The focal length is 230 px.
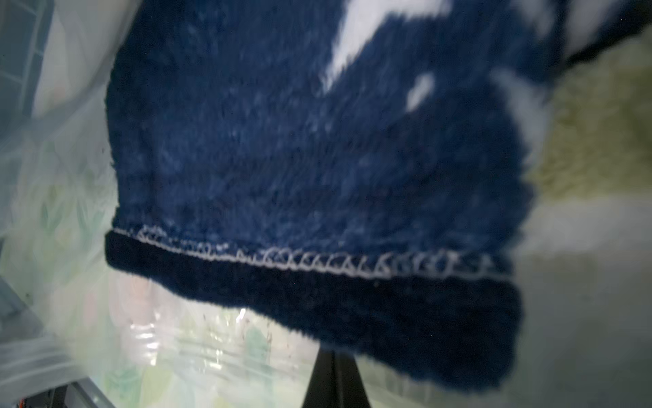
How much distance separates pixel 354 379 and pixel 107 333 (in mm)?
281

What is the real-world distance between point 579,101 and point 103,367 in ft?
1.24

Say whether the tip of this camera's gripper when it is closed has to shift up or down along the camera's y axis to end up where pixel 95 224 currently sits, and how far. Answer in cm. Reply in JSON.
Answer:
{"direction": "up", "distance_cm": 3.5}

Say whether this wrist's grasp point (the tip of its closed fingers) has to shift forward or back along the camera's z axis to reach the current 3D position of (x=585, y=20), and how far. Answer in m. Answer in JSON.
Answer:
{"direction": "back", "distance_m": 0.019}

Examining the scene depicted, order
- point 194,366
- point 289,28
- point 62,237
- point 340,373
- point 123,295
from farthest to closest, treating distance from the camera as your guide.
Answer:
point 62,237 → point 123,295 → point 194,366 → point 289,28 → point 340,373

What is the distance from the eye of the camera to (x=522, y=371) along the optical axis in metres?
0.09

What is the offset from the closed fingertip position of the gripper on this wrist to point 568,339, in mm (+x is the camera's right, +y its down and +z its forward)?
(89, -6, -10)

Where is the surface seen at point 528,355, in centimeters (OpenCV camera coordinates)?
(7.9, 5.3, 9.0)

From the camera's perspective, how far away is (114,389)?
0.683 feet

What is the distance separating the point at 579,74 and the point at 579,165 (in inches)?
1.13

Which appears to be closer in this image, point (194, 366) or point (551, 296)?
point (551, 296)

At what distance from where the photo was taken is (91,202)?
0.887ft

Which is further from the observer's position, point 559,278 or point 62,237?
point 62,237

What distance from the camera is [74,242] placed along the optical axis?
0.916 feet

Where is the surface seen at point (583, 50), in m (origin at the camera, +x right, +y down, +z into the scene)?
(0.086, -0.050, 0.077)

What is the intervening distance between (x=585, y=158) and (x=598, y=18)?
0.04m

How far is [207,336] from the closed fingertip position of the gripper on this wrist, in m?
0.12

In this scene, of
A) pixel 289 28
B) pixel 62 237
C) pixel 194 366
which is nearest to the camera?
pixel 289 28

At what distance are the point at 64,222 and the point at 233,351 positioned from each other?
0.32 meters

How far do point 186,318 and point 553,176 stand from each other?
23.1 centimetres

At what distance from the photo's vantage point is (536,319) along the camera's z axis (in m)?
0.09

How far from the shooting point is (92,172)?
27.7 cm

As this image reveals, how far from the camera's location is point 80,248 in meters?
0.27

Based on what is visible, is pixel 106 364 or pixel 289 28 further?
pixel 106 364

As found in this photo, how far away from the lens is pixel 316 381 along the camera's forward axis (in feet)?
0.22

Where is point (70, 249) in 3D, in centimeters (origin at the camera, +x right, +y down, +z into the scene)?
(-31.8, 4.4, 28.2)

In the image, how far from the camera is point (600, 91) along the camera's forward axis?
0.251ft
